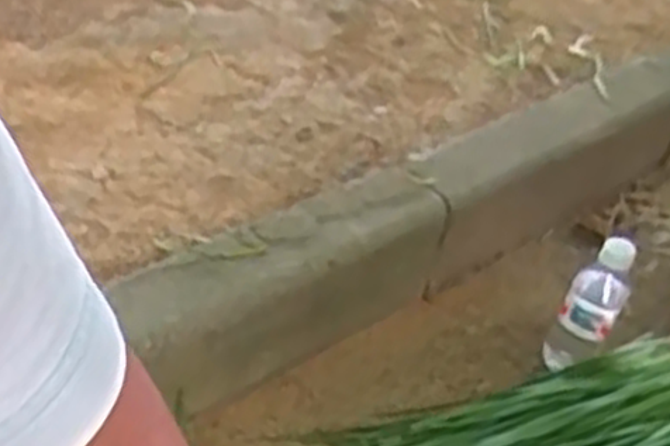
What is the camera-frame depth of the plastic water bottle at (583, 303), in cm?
111.1
